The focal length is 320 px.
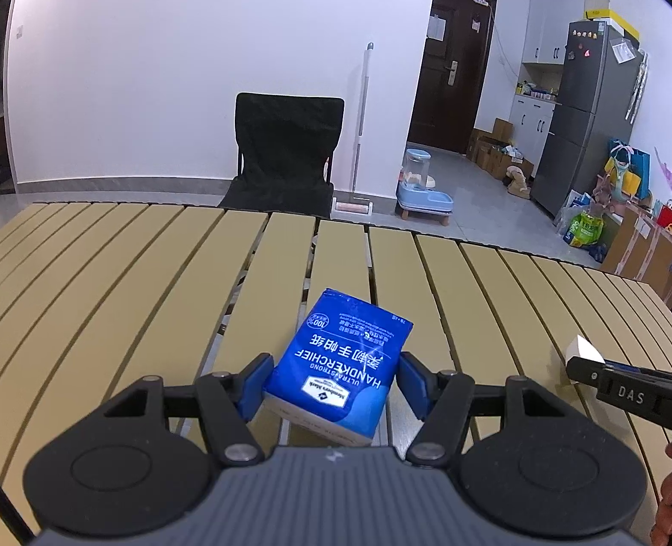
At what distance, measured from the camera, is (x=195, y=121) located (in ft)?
4.59

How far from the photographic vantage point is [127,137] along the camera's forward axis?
4.687 feet

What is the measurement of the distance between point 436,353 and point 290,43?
58.78 inches

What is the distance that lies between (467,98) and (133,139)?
3488mm

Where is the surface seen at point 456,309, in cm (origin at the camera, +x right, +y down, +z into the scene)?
(11.0, 3.3, 27.7)

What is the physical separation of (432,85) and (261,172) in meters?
3.11

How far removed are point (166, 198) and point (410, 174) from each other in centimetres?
133.0

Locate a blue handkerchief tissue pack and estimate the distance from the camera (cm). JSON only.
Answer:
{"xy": [342, 363], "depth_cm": 13.7}

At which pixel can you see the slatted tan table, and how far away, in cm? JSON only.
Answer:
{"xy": [124, 269], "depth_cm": 26.4}

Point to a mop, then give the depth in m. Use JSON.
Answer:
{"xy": [359, 137], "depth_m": 1.418}

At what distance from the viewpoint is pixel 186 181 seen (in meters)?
1.59

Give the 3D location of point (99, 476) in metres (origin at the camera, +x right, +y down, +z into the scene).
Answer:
(-0.047, 0.039, 0.040)

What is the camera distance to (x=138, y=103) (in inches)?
51.78

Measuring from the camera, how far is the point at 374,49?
1183mm

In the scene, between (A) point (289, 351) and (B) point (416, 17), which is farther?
(B) point (416, 17)

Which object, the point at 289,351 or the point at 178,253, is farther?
the point at 178,253

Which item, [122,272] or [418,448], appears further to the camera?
[122,272]

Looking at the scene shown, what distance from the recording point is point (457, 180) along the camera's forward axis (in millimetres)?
2584

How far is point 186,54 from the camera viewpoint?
118.5 cm

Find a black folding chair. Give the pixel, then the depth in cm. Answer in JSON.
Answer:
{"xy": [286, 154], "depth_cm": 102.0}

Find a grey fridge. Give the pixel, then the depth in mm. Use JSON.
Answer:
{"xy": [587, 119], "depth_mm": 1623}

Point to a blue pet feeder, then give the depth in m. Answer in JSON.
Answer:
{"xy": [421, 196], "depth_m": 1.602}

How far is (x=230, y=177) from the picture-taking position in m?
1.58
